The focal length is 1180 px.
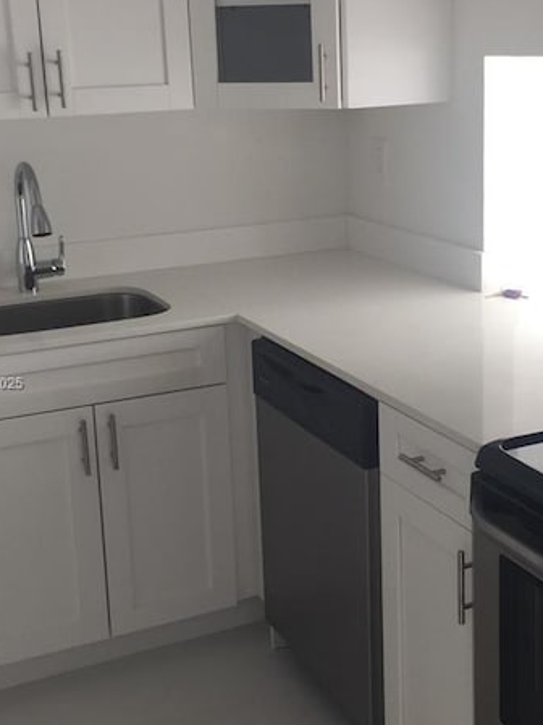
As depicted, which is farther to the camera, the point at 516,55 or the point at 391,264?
the point at 391,264

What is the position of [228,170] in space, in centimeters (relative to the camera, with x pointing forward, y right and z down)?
(345, -12, -55)

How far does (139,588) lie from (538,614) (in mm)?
1393

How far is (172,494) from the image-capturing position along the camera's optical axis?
293cm

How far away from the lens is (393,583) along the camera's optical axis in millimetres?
2311

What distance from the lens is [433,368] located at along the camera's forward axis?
91.8 inches

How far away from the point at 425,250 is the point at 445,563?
125cm

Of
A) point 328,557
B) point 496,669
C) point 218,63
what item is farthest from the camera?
point 218,63

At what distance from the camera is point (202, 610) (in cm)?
303

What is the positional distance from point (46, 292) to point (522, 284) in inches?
49.1

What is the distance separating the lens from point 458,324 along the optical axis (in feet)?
8.72

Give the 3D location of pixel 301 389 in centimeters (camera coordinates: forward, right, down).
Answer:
(254, 6, 6)

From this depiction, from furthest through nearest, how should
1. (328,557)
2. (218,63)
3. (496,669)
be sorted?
(218,63) > (328,557) > (496,669)

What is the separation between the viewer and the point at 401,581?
2.28 m

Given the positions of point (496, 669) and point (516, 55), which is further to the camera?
point (516, 55)

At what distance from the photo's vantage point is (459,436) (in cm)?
196

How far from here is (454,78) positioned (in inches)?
117

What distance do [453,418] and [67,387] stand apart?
1.09 metres

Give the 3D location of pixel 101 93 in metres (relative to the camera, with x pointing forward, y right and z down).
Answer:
(2.98, -0.42, -0.67)

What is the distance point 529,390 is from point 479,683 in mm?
540

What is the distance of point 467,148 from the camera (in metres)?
2.96

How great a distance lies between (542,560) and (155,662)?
63.2 inches
